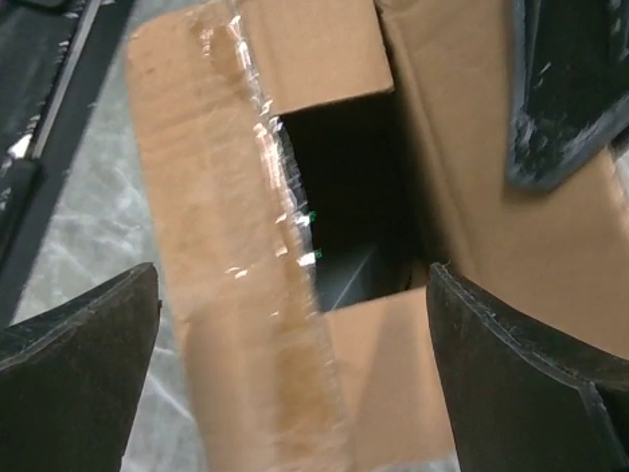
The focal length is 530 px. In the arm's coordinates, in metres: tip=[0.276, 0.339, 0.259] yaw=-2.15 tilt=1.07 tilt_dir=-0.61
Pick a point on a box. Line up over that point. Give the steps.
Box: at (378, 61)
Where the gripper would land: (290, 282)
Error right in the image: about 0.030 m
Error up in the image: about 0.076 m
Image right, in the arm's axes = (cos(yaw), sin(yaw)) = (cos(-2.15), sin(-2.15)) = (-0.547, -0.837)
Image up, in the arm's axes = (-sin(yaw), cos(yaw)) = (0.837, -0.547)
Move = error right * image right + error up * image up = 0.030 * (-0.547, -0.837) + 0.076 * (0.837, -0.547) = (0.047, -0.067) m
Target = tip + move = (0.276, 0.339) + (0.047, -0.067) = (0.323, 0.272) m
Distance to move = sqrt(0.047^2 + (-0.067)^2) = 0.082 m
Already lined up (within 0.02 m)? 0.082 >= 0.02, so no
